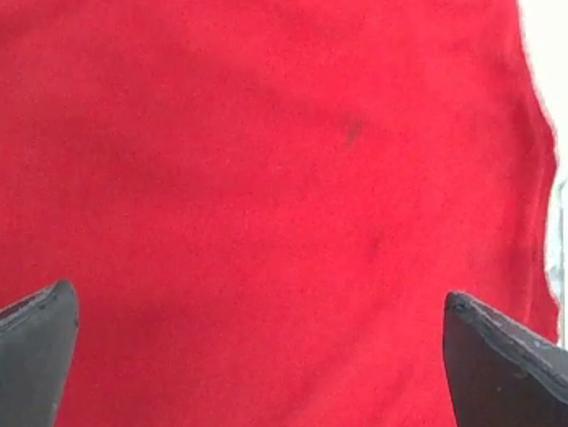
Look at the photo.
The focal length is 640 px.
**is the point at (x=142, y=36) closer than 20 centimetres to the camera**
nope

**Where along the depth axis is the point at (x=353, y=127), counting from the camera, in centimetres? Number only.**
43.5

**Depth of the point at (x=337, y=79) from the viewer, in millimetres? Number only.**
428

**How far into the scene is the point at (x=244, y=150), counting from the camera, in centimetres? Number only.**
38.2

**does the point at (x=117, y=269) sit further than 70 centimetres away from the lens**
nope

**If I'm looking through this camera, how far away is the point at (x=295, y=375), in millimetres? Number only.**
398

